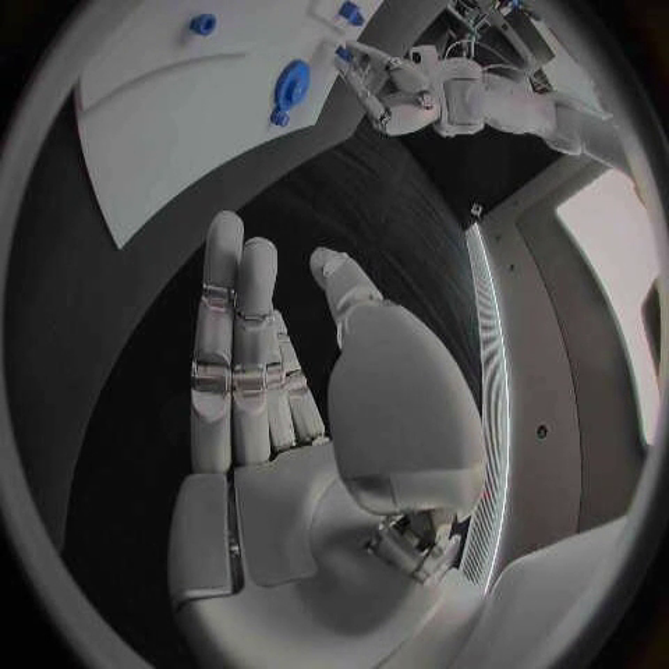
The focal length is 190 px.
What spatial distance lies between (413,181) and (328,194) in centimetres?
143.5

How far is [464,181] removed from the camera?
2.040 m

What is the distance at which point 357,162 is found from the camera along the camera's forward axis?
1.212 metres

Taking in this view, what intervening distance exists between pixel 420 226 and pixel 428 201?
692mm

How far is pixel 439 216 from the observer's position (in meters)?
1.847

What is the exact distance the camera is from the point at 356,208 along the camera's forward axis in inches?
40.48

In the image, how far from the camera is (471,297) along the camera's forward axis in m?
1.723

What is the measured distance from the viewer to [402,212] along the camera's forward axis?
1320 millimetres

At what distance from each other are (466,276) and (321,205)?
1.856 m

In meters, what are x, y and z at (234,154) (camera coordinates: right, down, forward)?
(-0.121, -0.185, 0.180)

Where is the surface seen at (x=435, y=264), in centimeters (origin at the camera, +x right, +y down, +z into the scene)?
(89.2, -46.7, 138.2)

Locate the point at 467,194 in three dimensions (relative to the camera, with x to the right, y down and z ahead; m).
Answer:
(2.157, -1.739, 2.137)

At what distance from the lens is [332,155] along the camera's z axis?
1.083 m

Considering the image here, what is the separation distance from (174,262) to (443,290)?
1629mm

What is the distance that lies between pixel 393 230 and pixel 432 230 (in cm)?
74.4

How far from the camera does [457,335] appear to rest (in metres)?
1.290

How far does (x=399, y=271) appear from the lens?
1.072m

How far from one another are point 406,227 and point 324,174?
0.702 metres
